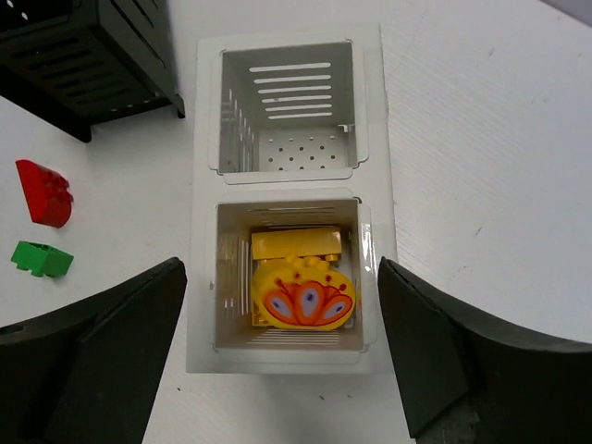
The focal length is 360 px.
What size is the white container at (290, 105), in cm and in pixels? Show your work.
Real size ≈ 18.4 cm
Edge pixels: (290, 372), (294, 34)
Size in the image = sqrt((294 - 290)^2 + (372 - 34)^2) = 338 px
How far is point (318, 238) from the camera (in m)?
0.256
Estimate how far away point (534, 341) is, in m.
0.068
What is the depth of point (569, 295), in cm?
28.4
